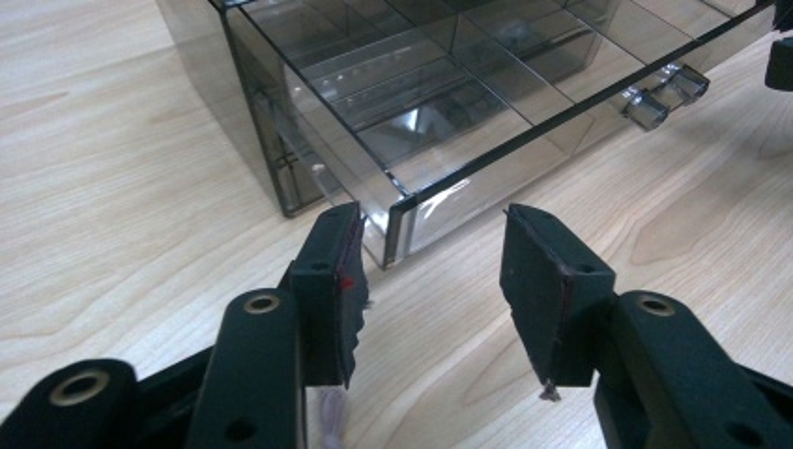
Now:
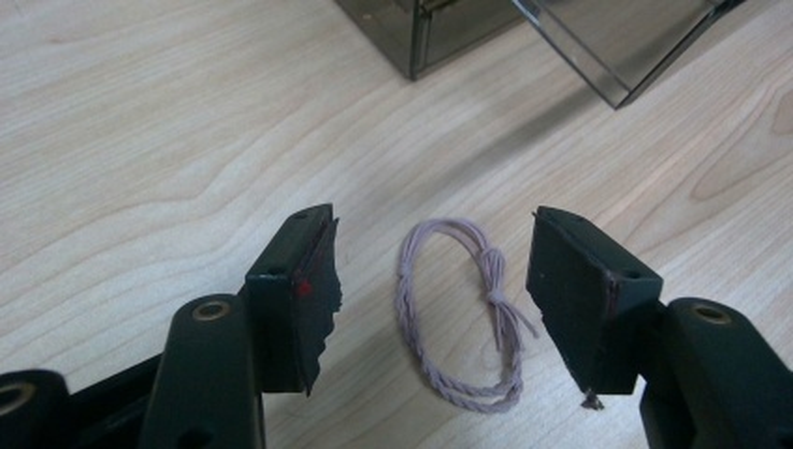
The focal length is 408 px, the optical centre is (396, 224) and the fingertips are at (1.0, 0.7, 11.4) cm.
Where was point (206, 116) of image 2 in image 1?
[90, 252]
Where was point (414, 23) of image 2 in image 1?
[272, 173]
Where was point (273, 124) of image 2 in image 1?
[152, 259]
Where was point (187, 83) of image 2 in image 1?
[82, 220]
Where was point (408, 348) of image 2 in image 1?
out of view
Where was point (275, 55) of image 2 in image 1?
[171, 193]
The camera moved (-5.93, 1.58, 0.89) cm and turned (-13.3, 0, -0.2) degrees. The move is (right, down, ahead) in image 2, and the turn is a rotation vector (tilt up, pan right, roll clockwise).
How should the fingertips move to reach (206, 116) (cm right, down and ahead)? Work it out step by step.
Match in image 1: (90, 252)
Lens distortion: small
Without the rotation = (90, 252) rotated by (13.3, 0, 0.2) degrees = (87, 156)
Disparity in x = 87 − 206 = -119 px
Pixels from centre = 87 − 396 = -309 px
Depth = (focal length × move right − pixels from centre × move ahead) ÷ disparity = (408 × (-5.93) − (-309) × 0.89) ÷ (-119) = (-2419.44 − (-275.01)) ÷ (-119) = -2144.43 ÷ (-119) = 18.0 cm
Right of the camera = (x − centre x) × depth ÷ focal length = (206 − 396) × 18.0 ÷ 408 = -8.4 cm
Down from the camera = (y − centre y) × depth ÷ focal length = (116 − 224) × 18.0 ÷ 408 = -4.8 cm
From the fingertips = (right, down, depth) − fingertips = (-8.4, -4.8, 18.0) − (1.0, 0.7, 11.4) = (-9.4, -5.5, 6.6) cm
Would closing now pinch that exact spot? no
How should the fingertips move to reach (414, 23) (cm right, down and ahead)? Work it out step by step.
Match in image 1: (272, 173)
Lens distortion: small
Without the rotation = (272, 173) rotated by (13.3, 0, 0.2) degrees = (265, 72)
Disparity in x = 265 − 414 = -149 px
Pixels from centre = 265 − 396 = -131 px
Depth = (focal length × move right − pixels from centre × move ahead) ÷ disparity = (408 × (-5.93) − (-131) × 0.89) ÷ (-149) = (-2419.44 − (-116.59)) ÷ (-149) = -2302.85 ÷ (-149) = 15.5 cm
Right of the camera = (x − centre x) × depth ÷ focal length = (414 − 396) × 15.5 ÷ 408 = 0.7 cm
Down from the camera = (y − centre y) × depth ÷ focal length = (23 − 224) × 15.5 ÷ 408 = -7.6 cm
From the fingertips = (right, down, depth) − fingertips = (0.7, -7.6, 15.5) − (1.0, 0.7, 11.4) = (-0.3, -8.3, 4.1) cm
Would closing now pinch that exact spot? no
